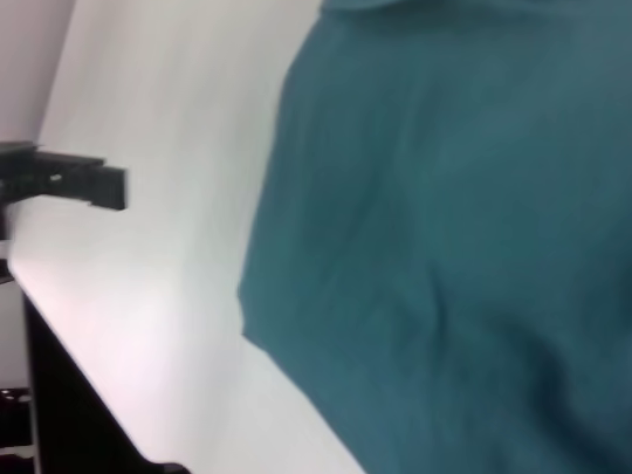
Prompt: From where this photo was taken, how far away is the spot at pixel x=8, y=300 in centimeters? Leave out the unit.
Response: 184.9

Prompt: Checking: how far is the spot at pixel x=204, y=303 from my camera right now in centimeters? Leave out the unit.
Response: 47.8

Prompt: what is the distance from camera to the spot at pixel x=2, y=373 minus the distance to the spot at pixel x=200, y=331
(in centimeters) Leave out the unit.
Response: 155.0

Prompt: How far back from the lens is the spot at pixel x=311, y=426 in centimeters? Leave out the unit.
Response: 37.0

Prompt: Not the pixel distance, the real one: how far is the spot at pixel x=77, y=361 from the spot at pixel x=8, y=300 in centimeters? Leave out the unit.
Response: 136.3

